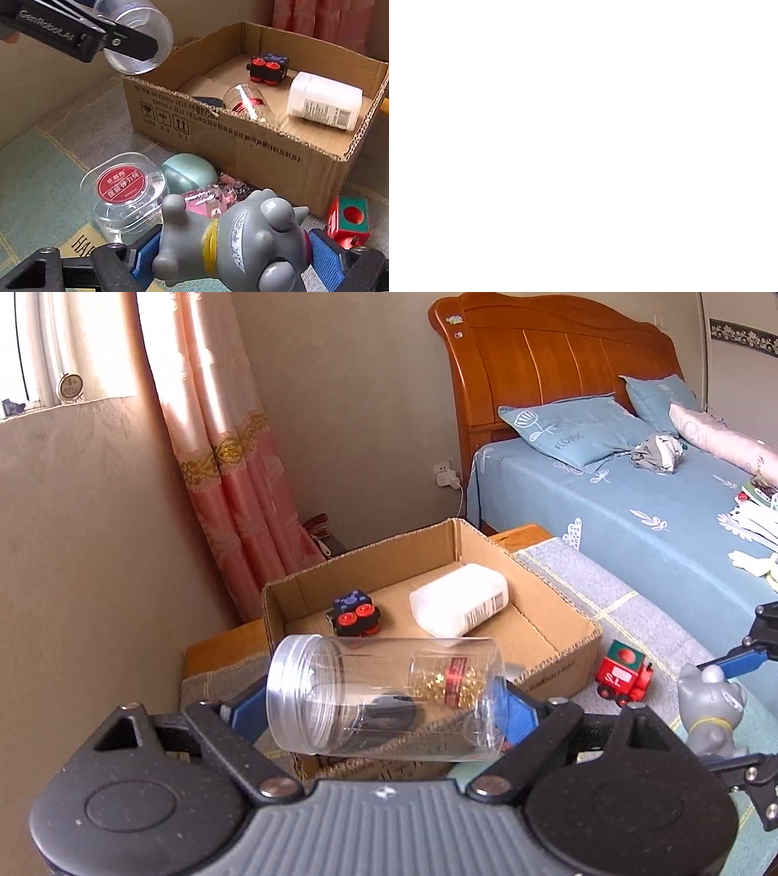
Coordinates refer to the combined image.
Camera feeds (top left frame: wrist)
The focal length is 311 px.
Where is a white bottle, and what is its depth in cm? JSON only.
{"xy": [325, 99], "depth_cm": 33.6}
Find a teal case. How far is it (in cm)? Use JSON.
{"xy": [187, 166], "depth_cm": 30.3}
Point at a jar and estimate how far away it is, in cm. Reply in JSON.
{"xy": [149, 17], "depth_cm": 19.7}
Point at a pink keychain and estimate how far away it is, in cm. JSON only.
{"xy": [217, 195], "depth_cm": 26.9}
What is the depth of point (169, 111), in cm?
30.9
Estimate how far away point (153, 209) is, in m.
0.25
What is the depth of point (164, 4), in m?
0.51
